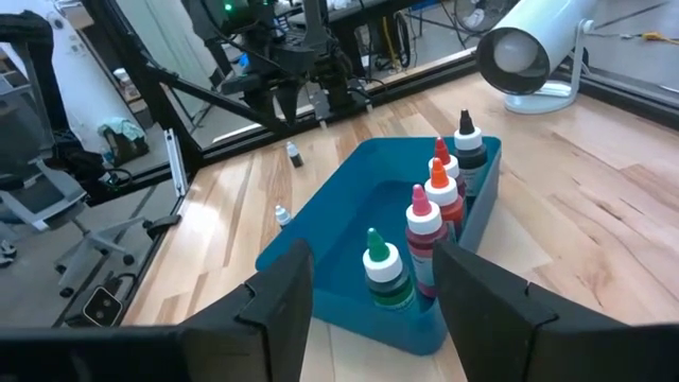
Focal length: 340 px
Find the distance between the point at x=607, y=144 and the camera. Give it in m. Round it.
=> The depth is 0.43 meters.
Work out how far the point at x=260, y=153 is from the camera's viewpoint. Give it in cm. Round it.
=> The depth is 76 centimeters.
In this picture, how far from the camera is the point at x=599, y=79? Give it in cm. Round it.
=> It's 52 centimeters away.
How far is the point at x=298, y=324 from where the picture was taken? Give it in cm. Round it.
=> Looks like 8 centimeters.
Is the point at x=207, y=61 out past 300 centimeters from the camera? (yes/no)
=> yes
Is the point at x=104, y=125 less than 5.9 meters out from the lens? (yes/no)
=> yes
